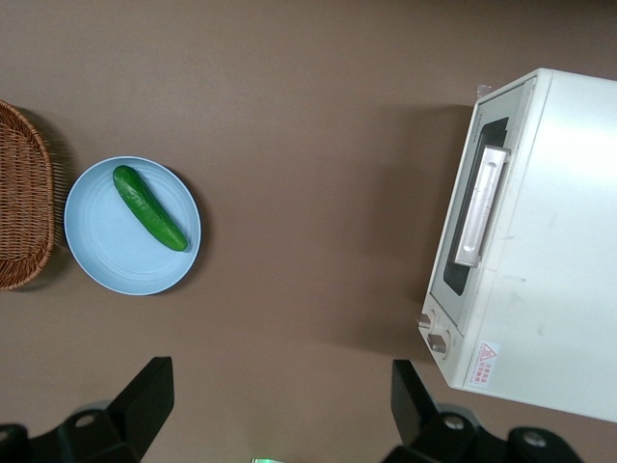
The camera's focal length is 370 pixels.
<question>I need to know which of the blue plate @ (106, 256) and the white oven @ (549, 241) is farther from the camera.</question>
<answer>The blue plate</answer>
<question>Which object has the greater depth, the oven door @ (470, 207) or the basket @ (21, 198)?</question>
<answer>The basket</answer>
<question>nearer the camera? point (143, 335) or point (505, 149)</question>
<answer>Point (505, 149)</answer>
